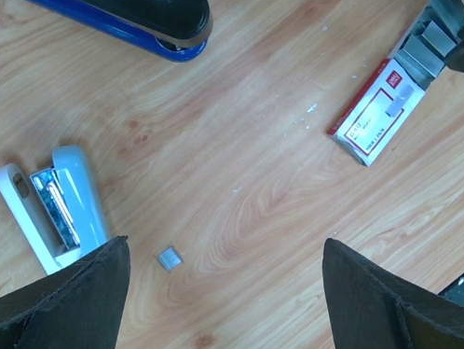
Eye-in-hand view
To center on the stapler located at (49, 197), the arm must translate left.
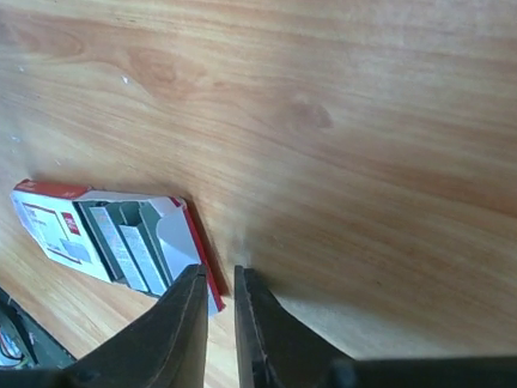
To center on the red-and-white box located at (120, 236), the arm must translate left.
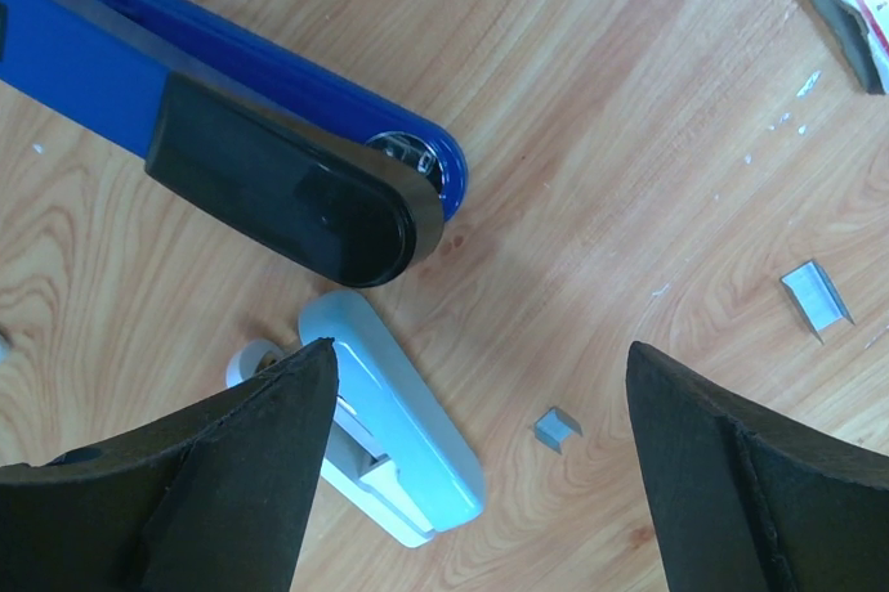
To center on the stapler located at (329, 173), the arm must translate left.
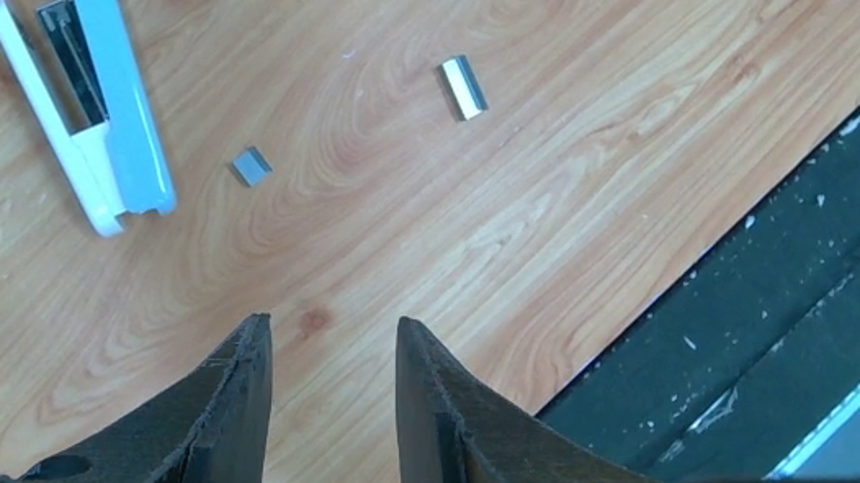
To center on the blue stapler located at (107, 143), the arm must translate left.
